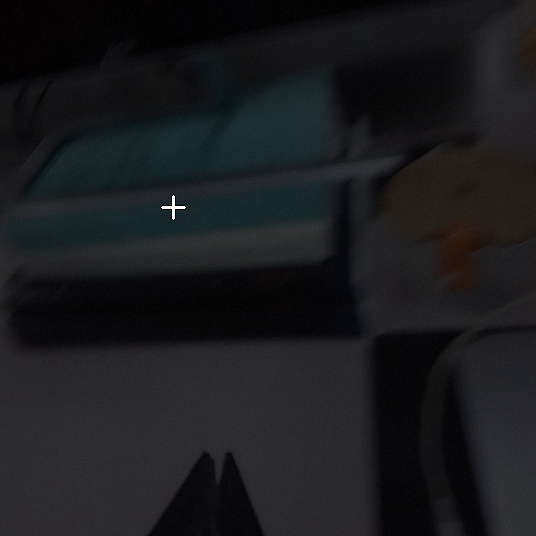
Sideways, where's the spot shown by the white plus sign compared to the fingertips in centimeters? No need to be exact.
Should be 6 cm to the left.
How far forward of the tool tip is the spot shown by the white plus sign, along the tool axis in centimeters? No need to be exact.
That'd be 27 cm.
